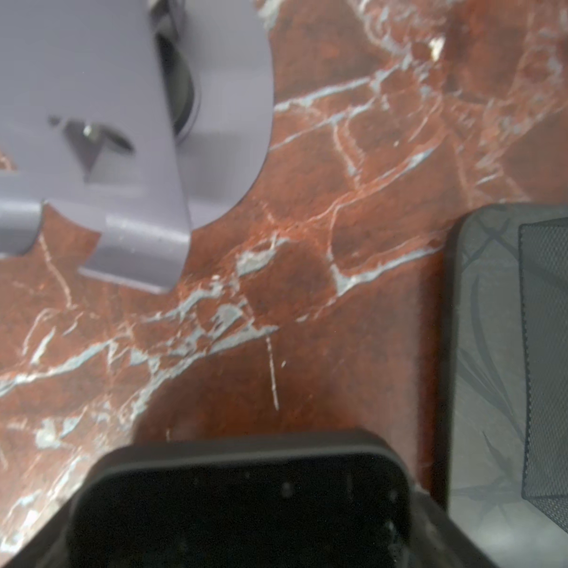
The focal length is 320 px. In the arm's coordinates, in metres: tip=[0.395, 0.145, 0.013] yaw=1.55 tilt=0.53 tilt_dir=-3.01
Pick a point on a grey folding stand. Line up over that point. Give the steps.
Grey folding stand: pixel (53, 69)
Going straight down, the gripper lands at: (242, 461)
Offset right in the image ≈ -0.023 m
Offset up in the image ≈ 0.078 m
Image right, in the arm's axes = (cos(yaw), sin(yaw)) = (cos(1.55), sin(1.55)) = (0.021, 1.000)
Image up, in the arm's axes = (-sin(yaw), cos(yaw)) = (-1.000, 0.021)
Move = offset right * image right + offset up * image up = -0.023 * (0.021, 1.000) + 0.078 * (-1.000, 0.021) = (-0.078, -0.021) m
New position = tip + move = (0.395, 0.145) + (-0.078, -0.021) = (0.317, 0.124) m
Distance to move = sqrt((-0.078)^2 + (-0.021)^2) = 0.081 m
Lined up to begin with (within 0.02 m)? 0.081 >= 0.02, so no
